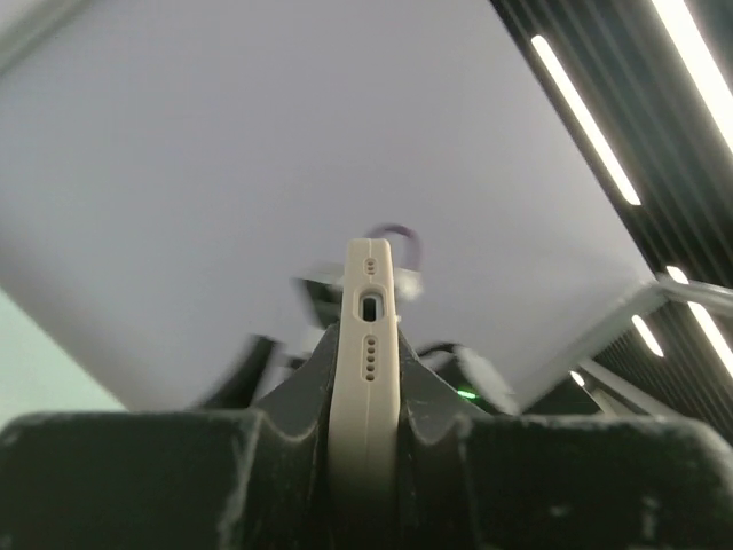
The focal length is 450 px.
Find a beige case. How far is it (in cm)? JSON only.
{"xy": [364, 403], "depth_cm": 9.1}
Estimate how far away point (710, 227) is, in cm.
256.5
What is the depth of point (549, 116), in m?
0.841
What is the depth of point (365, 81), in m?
0.794
